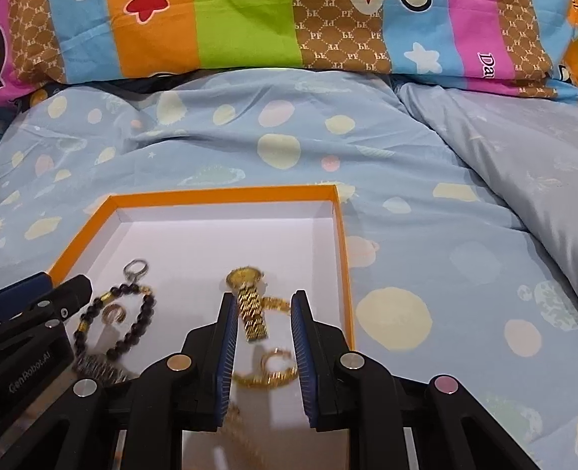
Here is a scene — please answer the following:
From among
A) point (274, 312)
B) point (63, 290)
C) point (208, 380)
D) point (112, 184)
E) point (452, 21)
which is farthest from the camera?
point (452, 21)

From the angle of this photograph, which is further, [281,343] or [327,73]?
[327,73]

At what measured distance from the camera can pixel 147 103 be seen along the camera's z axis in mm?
440

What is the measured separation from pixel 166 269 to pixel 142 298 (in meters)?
0.031

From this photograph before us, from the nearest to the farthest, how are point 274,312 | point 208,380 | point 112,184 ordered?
point 208,380
point 274,312
point 112,184

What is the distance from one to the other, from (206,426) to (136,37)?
1.622 ft

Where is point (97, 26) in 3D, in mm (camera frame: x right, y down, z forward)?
(-294, -329, 338)

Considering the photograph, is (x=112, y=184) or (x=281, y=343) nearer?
(x=281, y=343)

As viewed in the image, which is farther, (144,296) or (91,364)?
(144,296)

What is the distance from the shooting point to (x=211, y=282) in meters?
0.208

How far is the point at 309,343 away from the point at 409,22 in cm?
52.3

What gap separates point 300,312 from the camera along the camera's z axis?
10.3 cm

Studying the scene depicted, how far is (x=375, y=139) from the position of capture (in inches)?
13.16

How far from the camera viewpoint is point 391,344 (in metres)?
0.162

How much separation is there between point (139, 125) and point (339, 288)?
14.49 inches

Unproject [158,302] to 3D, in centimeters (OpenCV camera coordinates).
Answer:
(-8.8, 4.6, 19.5)

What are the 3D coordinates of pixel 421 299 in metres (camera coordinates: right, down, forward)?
(0.085, 0.041, 0.184)

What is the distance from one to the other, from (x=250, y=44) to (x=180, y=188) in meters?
0.247

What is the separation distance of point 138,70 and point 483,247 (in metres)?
0.500

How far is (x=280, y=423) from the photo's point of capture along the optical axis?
0.434ft

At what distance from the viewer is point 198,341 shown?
86 mm

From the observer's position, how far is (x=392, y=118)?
35.8cm

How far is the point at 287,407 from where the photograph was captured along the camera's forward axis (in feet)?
0.453
